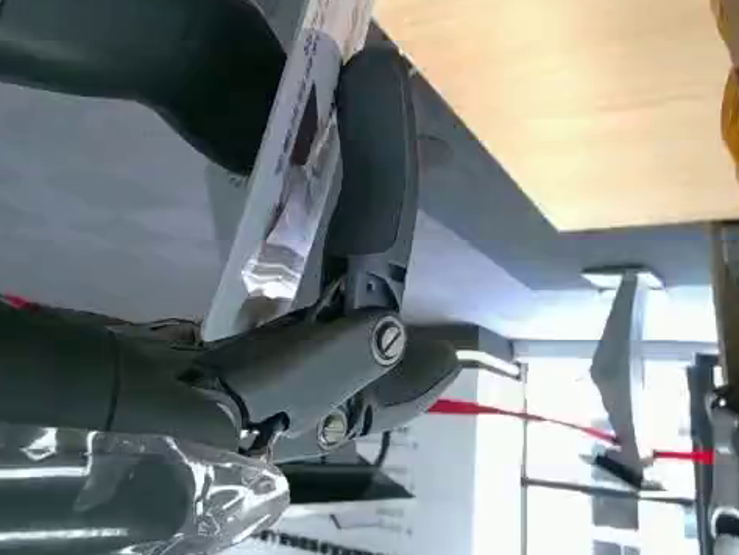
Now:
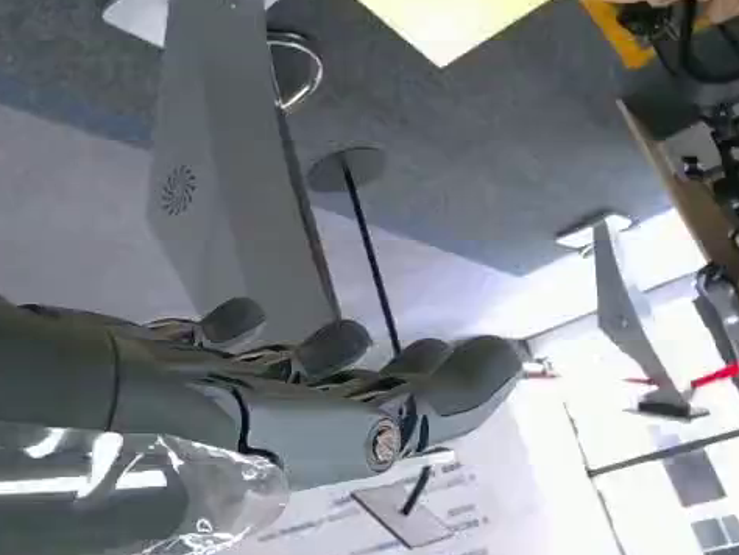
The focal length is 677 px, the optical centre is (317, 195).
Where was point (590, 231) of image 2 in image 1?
[618, 279]
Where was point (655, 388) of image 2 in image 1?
[618, 449]
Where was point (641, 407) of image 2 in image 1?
[598, 460]
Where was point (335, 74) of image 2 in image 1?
hidden
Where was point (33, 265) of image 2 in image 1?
[83, 134]
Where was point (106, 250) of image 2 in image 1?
[155, 143]
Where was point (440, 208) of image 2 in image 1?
[484, 211]
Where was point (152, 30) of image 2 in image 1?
out of view
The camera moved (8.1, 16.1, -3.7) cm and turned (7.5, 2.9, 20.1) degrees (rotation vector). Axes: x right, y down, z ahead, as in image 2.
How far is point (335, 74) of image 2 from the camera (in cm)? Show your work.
In image 1: hidden, so can't triangulate
Depth ≈ 193.8 cm
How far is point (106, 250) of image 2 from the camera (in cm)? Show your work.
In image 1: (155, 143)
Lens distortion: small
With the camera's turn undone = (155, 143) rotated by (-7.5, -2.9, -20.1) degrees = (126, 296)
Parallax in y = 296 − 250 = 46 px
Pixels from centre = 296 − 195 = 101 px
Depth = (focal length × move down − pixels from centre × move ahead) / parallax = (677 × 16.1 − 101 × (-3.7)) / 46 = (10899.7 − (-373.7)) / 46 = 11273.4 / 46 = 245.1 cm
